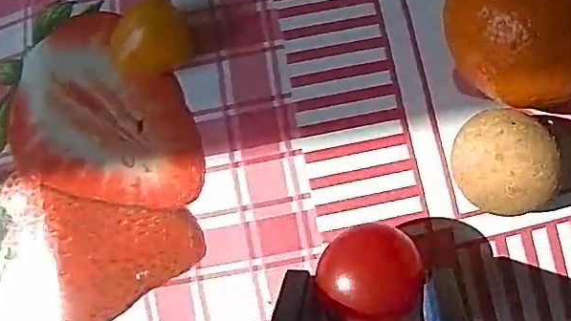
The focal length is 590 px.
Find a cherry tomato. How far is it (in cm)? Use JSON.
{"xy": [371, 266], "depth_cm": 11.1}
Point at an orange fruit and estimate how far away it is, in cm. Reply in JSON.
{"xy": [525, 19], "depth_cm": 11.7}
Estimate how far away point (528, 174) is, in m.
0.11
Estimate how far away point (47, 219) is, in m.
0.13
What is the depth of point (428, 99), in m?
0.14
